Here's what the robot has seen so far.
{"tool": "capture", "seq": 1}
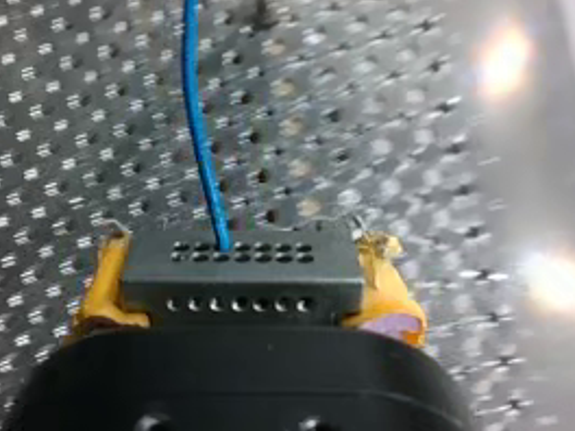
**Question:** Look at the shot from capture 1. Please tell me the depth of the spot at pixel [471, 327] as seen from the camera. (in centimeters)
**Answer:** 30.8 centimeters.

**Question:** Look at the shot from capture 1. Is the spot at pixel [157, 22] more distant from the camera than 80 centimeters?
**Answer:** Nope.

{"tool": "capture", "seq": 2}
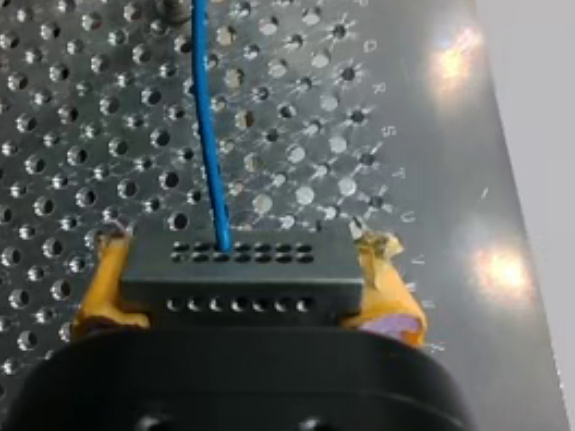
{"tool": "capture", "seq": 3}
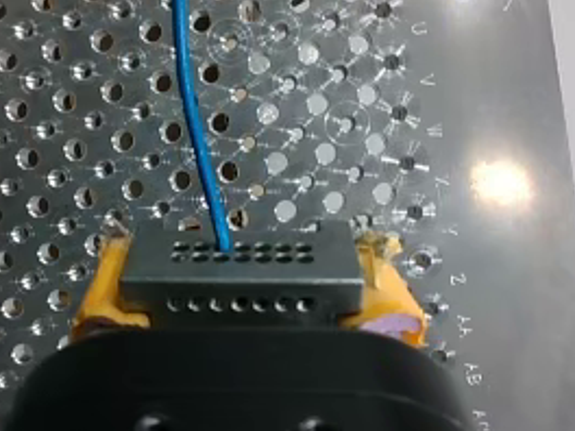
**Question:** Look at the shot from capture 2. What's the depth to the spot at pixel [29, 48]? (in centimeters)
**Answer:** 29.9 centimeters.

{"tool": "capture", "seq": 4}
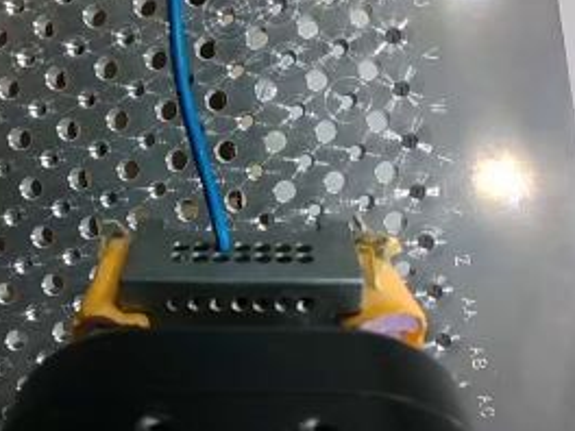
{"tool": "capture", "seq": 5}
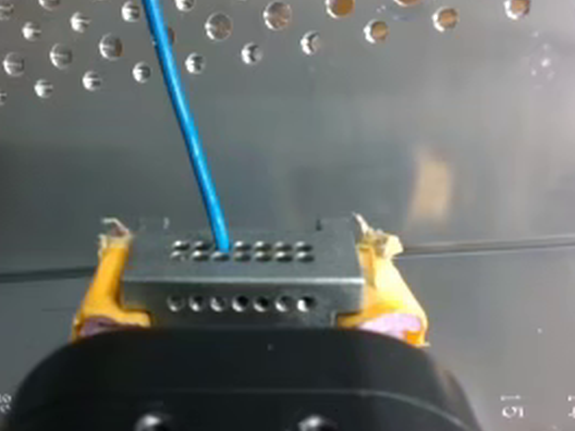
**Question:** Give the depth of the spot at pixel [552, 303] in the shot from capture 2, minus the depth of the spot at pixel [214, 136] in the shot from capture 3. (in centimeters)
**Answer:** 4.1 centimeters.

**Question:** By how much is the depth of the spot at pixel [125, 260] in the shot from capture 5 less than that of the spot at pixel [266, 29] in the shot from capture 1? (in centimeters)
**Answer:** 19.3 centimeters.

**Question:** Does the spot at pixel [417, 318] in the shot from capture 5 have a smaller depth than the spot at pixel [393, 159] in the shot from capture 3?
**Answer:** Yep.

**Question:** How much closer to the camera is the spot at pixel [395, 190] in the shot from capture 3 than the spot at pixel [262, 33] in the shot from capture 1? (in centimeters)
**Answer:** 5.4 centimeters.

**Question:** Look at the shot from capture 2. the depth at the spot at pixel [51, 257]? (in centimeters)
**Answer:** 29.7 centimeters.

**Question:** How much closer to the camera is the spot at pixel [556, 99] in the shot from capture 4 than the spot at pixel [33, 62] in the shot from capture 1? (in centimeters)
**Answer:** 6.7 centimeters.

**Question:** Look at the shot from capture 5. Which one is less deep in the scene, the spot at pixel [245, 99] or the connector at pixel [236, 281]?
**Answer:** The connector at pixel [236, 281].

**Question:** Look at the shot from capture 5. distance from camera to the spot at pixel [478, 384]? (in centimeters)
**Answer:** 22.1 centimeters.

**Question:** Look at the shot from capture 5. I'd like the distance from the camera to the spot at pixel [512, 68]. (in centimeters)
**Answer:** 19.8 centimeters.

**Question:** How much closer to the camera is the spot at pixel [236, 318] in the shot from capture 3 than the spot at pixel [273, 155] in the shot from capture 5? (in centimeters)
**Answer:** 10.2 centimeters.

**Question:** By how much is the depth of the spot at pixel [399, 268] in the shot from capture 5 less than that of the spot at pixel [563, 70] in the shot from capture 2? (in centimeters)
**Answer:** 9.0 centimeters.

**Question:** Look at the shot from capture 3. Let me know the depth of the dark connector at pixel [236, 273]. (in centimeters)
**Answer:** 11.5 centimeters.

